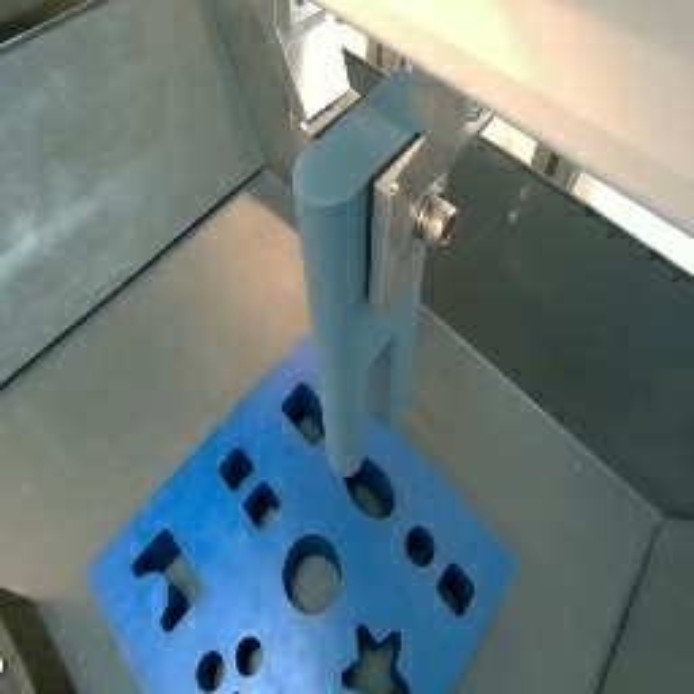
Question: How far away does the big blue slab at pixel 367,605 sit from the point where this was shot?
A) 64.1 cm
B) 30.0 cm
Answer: B

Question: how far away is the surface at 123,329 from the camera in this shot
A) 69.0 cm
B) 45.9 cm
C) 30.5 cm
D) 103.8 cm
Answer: B

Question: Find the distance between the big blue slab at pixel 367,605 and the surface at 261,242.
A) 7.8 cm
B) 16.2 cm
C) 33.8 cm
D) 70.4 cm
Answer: C

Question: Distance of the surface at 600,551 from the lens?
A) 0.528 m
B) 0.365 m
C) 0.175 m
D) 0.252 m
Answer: B

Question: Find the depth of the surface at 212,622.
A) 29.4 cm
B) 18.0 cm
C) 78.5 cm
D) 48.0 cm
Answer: A

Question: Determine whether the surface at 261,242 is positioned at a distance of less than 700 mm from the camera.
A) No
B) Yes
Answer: B

